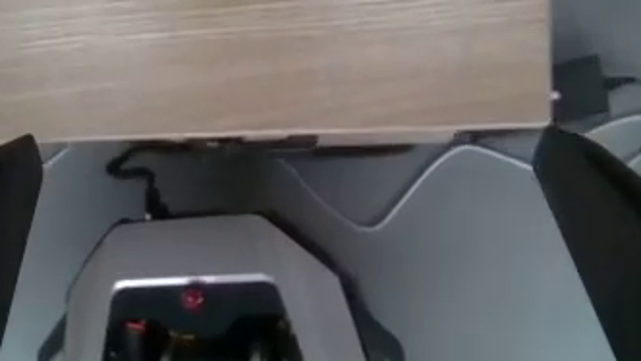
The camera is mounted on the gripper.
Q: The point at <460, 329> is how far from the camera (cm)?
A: Somewhere near 110.3 cm.
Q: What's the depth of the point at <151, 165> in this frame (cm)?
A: Around 112.8 cm.
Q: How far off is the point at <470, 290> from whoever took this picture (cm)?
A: Roughly 110.1 cm.
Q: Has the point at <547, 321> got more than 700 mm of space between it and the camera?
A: Yes.
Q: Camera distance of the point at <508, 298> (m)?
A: It's about 1.094 m away.
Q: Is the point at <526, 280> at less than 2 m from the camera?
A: Yes.
